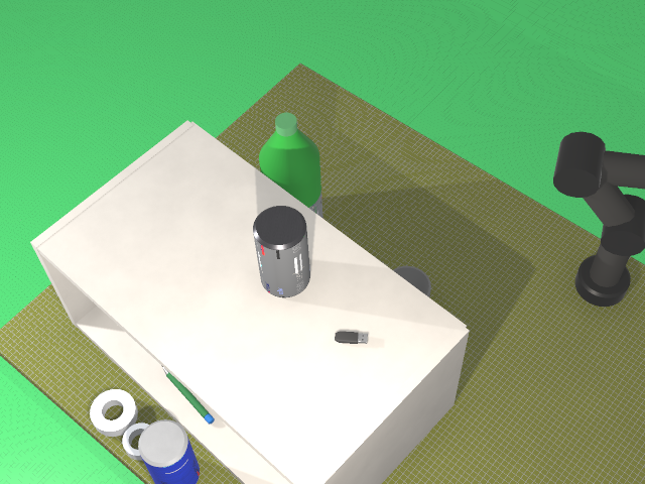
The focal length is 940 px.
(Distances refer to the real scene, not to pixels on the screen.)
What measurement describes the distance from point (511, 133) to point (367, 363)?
62.98 inches

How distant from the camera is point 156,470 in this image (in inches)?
48.84

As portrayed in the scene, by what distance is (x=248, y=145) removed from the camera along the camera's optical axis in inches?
66.04

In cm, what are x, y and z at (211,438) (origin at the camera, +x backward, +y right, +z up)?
(-135.8, -16.1, -28.3)

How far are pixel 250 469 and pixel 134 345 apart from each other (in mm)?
273

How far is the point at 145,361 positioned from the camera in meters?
1.430

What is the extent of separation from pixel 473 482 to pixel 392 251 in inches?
15.76

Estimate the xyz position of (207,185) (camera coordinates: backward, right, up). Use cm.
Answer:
(-134.3, -16.5, 8.1)

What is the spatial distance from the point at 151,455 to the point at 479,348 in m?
0.521

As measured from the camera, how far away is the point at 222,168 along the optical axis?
1.358 metres

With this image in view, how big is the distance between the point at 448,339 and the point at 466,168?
51.3cm

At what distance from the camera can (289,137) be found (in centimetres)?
130.4

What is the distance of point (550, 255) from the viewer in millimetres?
1530

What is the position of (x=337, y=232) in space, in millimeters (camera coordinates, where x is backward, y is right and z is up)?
(-1290, 20, 13)

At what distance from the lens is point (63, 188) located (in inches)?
101.56

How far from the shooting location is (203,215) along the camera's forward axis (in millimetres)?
1313

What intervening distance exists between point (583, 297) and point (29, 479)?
4.344ft

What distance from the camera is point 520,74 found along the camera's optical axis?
2.762 meters
